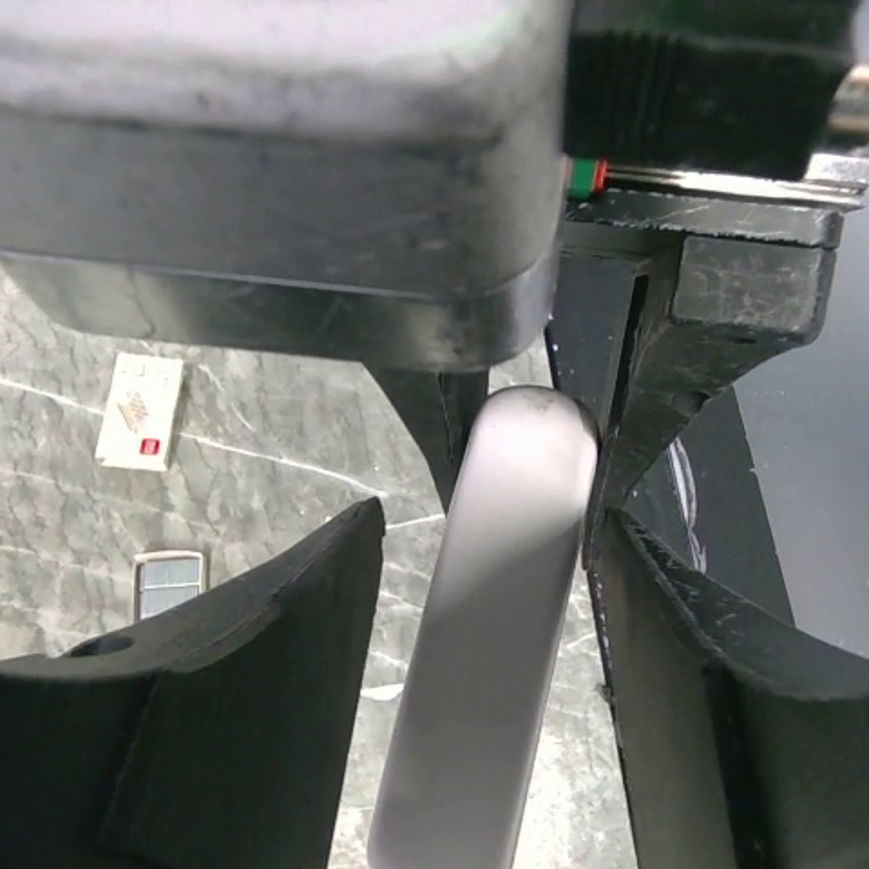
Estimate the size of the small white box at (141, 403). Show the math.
Real span ≈ 5.5 cm
Endpoints: (130, 468), (149, 358)
Span in the image = √((149 - 130)² + (468 - 358)²) = 112 px
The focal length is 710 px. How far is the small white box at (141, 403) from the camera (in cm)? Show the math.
Depth = focal length × real span / span in the image = 710 × 5.5 / 112 = 34.9 cm
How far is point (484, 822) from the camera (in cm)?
12.9
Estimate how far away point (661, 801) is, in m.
0.084
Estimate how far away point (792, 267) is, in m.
0.090
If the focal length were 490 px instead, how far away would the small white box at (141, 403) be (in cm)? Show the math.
Depth = focal length × real span / span in the image = 490 × 5.5 / 112 = 24.1 cm
